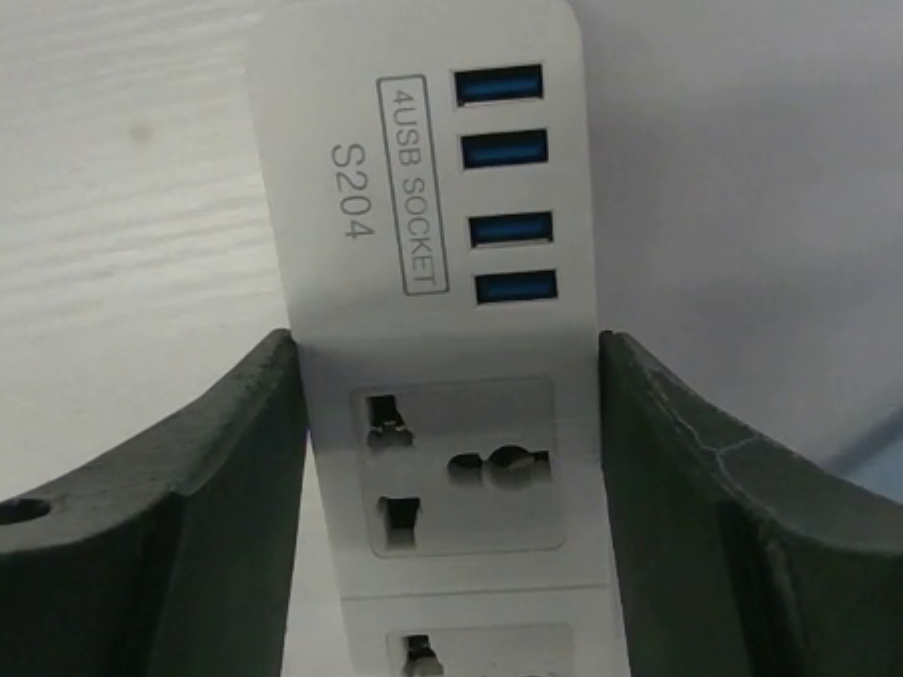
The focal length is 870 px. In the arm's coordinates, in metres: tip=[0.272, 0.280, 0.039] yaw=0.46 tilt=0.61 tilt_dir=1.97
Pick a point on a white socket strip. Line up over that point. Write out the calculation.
White socket strip: at (417, 85)
Spot straight below the gripper: (454, 346)
Error right in the image ≈ -0.006 m
Error up in the image ≈ 0.045 m
Image right, in the arm's axes = (cos(yaw), sin(yaw)) = (cos(0.46), sin(0.46)) = (0.896, 0.444)
Image up, in the arm's axes = (-sin(yaw), cos(yaw)) = (-0.444, 0.896)
Move = error right * image right + error up * image up = -0.006 * (0.896, 0.444) + 0.045 * (-0.444, 0.896) = (-0.025, 0.038) m
New position = tip + move = (0.272, 0.280) + (-0.025, 0.038) = (0.247, 0.318) m
Length of the move = sqrt((-0.025)^2 + 0.038^2) = 0.045 m
Lined up before moving (within 0.02 m)? 0.045 >= 0.02, so no
